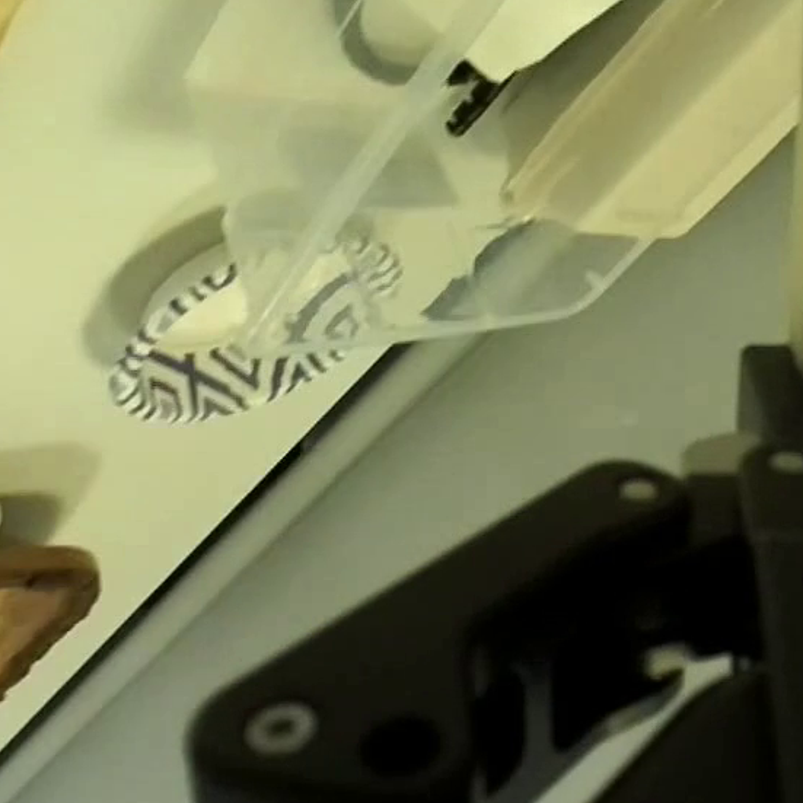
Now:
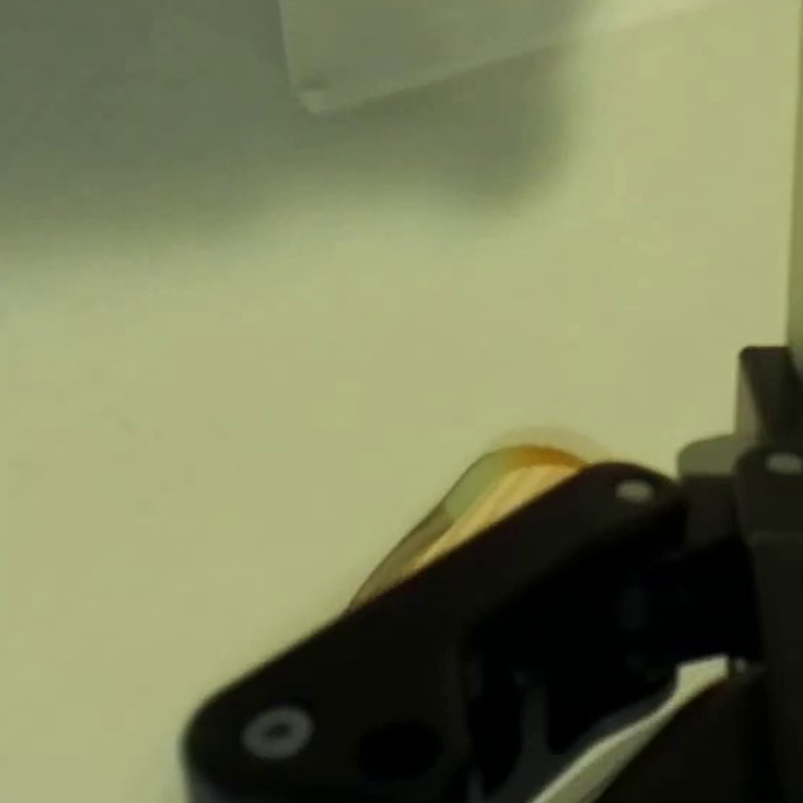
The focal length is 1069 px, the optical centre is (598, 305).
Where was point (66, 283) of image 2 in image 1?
out of view
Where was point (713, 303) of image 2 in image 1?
out of view
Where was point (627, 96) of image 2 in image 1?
out of view
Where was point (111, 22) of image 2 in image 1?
out of view
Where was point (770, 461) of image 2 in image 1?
on the gripper
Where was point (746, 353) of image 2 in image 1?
on the gripper
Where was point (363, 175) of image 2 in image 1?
out of view
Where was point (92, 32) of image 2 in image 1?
out of view
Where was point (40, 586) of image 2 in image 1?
out of view
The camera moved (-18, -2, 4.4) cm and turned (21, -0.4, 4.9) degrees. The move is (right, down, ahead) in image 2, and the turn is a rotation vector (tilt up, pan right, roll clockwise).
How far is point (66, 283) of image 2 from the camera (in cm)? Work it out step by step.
Same point in image 1: out of view, so can't triangulate
Depth ≈ 16.1 cm
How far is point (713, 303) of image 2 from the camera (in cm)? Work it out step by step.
Same point in image 1: out of view, so can't triangulate
Depth ≈ 27.9 cm
